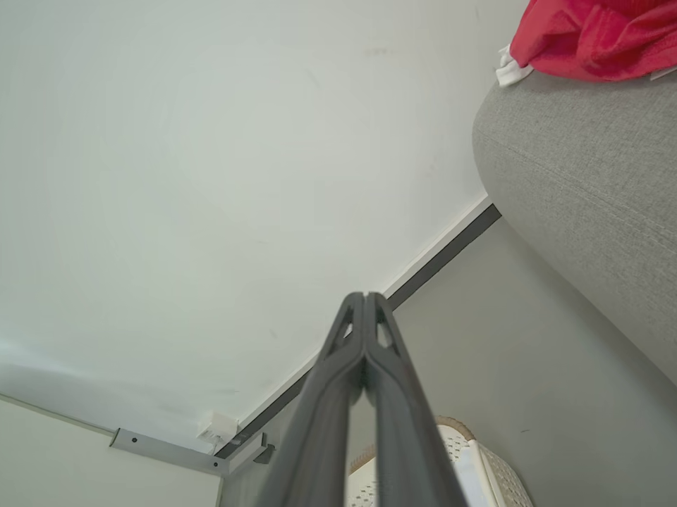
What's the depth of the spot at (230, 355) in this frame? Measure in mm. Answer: 942
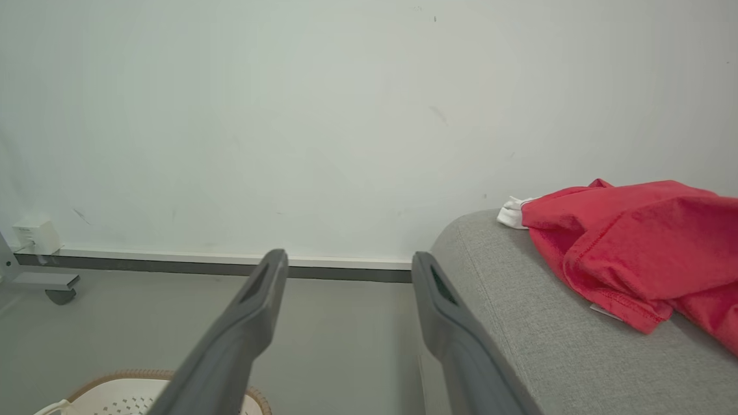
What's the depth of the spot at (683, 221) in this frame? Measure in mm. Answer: 255
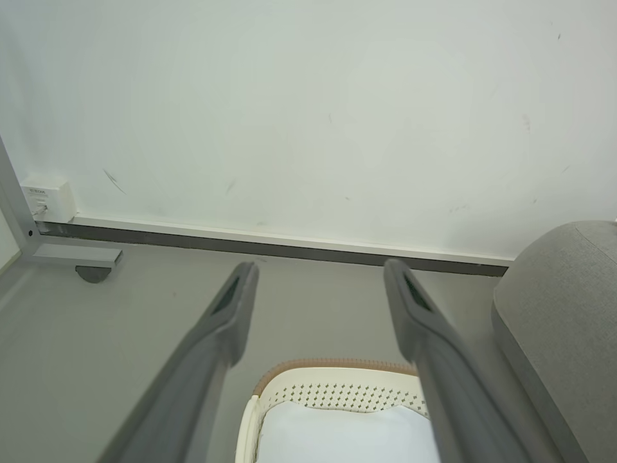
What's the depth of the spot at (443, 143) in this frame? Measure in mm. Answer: 705
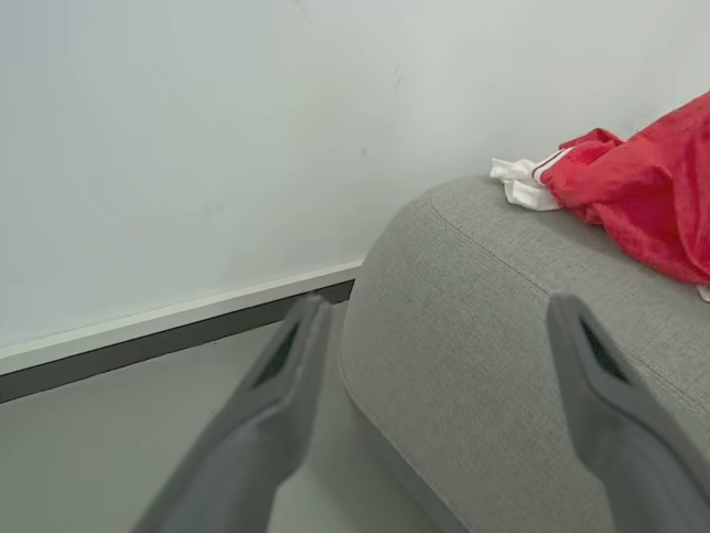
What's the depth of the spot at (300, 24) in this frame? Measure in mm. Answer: 581
